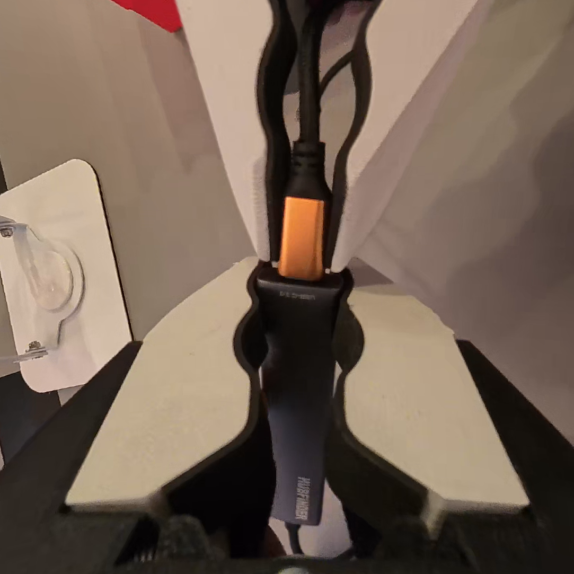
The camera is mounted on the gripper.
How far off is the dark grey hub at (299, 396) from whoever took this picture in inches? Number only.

4.8

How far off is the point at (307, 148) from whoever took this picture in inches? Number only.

3.8

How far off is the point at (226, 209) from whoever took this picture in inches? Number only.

15.0

